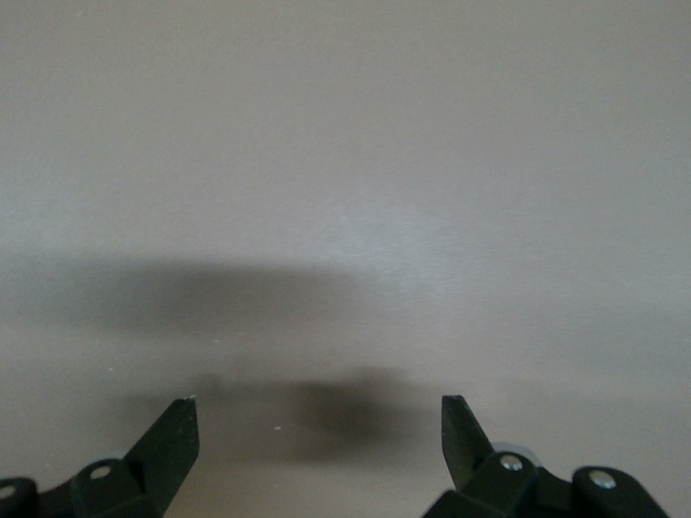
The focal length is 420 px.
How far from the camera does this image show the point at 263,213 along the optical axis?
19.8 cm

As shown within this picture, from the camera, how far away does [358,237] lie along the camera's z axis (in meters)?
0.202

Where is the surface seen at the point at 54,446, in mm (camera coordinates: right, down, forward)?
(-133, 84, 187)

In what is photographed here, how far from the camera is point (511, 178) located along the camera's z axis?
0.209m

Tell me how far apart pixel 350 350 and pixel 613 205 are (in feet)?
0.502

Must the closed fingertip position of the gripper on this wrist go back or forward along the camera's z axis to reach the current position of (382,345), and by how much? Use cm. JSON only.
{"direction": "forward", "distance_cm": 3.7}

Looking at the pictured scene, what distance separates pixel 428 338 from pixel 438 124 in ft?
0.346

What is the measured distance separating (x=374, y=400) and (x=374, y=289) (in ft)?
0.174

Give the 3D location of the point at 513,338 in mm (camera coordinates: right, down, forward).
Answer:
(81, 38, 205)

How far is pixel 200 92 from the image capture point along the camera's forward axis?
0.199m

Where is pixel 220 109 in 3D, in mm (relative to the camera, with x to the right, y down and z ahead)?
(-61, -72, 199)

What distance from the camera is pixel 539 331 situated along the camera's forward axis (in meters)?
0.207

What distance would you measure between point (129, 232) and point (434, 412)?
0.551 ft

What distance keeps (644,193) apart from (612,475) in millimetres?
169

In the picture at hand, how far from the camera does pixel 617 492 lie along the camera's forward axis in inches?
3.67

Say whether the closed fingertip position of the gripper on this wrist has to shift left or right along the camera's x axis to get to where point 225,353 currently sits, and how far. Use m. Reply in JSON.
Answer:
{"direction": "left", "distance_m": 0.047}

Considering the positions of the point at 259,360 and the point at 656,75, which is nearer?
the point at 259,360

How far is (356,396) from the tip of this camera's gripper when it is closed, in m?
0.038

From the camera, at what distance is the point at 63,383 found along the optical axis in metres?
0.189

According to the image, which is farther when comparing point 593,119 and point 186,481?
point 593,119

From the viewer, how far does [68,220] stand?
191 mm

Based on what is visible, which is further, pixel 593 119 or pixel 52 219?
pixel 593 119

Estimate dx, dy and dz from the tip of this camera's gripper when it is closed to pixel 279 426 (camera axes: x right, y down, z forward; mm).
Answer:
(-22, 18, 32)

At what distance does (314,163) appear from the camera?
0.201 m

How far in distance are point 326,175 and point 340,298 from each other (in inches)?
2.34
